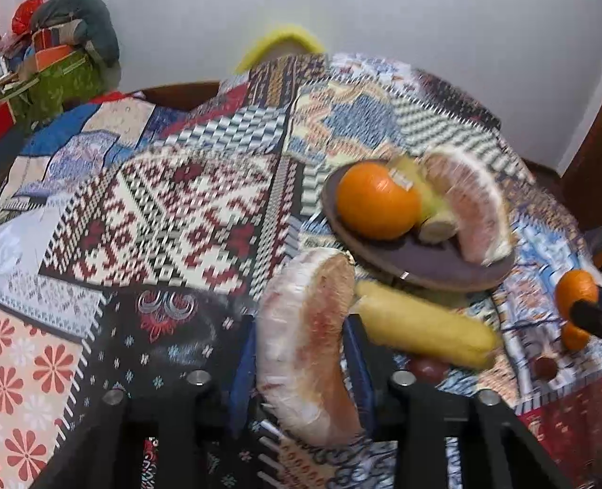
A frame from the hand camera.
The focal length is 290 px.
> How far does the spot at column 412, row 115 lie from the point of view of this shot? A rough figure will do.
Somewhere near 17 inches.
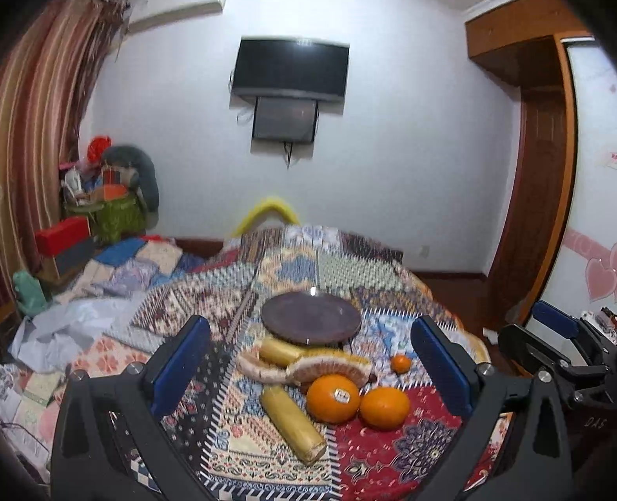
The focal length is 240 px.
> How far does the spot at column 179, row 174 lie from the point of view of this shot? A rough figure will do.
Somewhere near 58 inches.
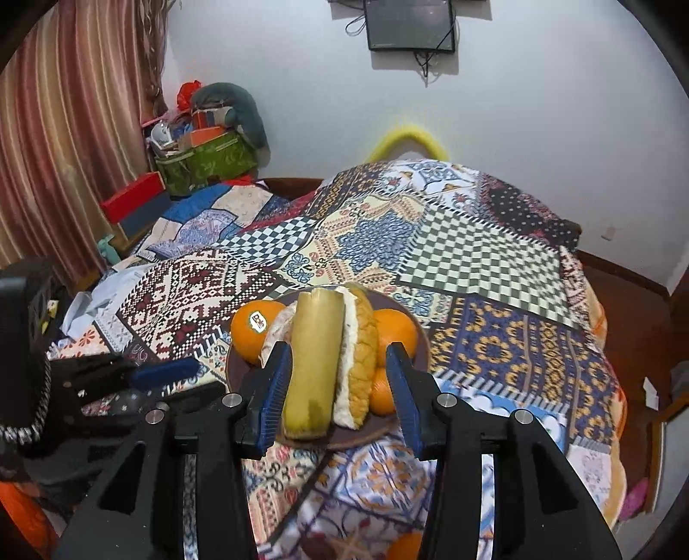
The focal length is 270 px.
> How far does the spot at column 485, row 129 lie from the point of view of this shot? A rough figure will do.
Somewhere near 38 inches.
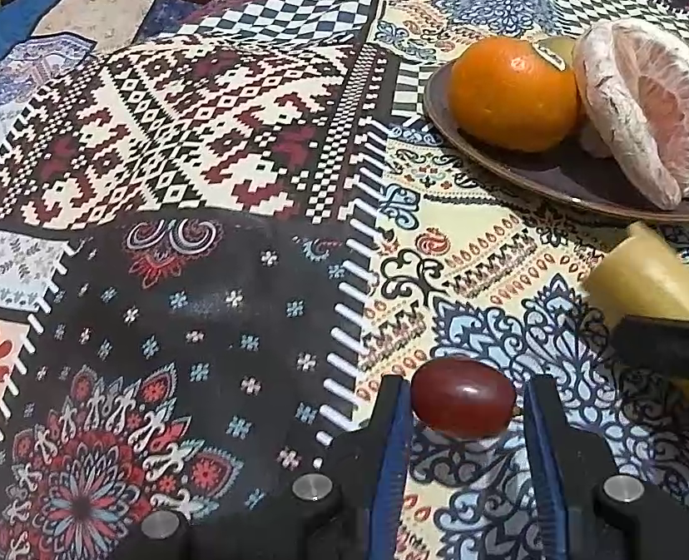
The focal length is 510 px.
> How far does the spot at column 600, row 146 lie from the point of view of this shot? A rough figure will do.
Somewhere near 9 inches.
